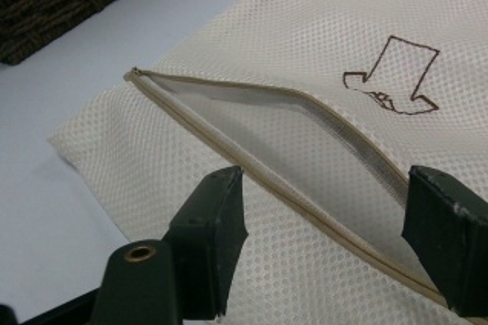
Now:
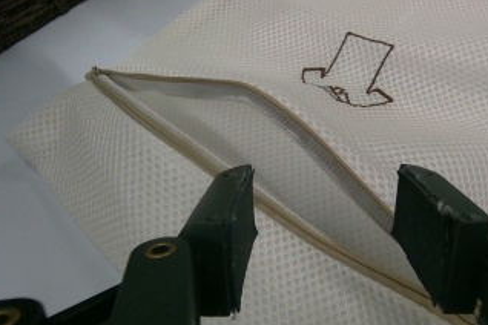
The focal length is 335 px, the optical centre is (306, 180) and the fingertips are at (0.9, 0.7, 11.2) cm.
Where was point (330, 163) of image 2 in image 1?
[379, 167]
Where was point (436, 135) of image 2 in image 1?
[485, 146]
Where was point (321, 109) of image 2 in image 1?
[366, 115]
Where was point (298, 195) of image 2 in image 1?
[341, 200]
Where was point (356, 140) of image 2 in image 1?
[404, 147]
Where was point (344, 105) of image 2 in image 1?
[389, 112]
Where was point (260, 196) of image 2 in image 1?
[294, 198]
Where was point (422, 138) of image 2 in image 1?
[471, 148]
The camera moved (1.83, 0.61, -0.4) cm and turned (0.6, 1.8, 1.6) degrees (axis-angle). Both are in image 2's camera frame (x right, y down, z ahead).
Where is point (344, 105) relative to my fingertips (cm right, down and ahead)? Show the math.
Same point in image 1: (389, 112)
Lens distortion: small
Corrected for the turn = (389, 112) rotated by (-0.6, -1.8, -1.6) degrees = (376, 114)
Parallax in x = 376 − 344 = 32 px
Pixels from centre = 376 − 306 = 70 px
Depth = (focal length × move right − pixels from centre × move ahead) / parallax = (335 × 1.83 − 70 × (-0.4)) / 32 = (613.05 − (-28)) / 32 = 641.05 / 32 = 20.0 cm
Right of the camera = (x − centre x) × depth / focal length = (344 − 306) × 20.0 / 335 = 2.3 cm
Down from the camera = (y − centre y) × depth / focal length = (105 − 180) × 20.0 / 335 = -4.5 cm
Offset = (right, down, depth) − fingertips = (2.3, -4.5, 20.0) − (0.9, 0.7, 11.2) = (1.4, -5.2, 8.8) cm
Between the fingers? no
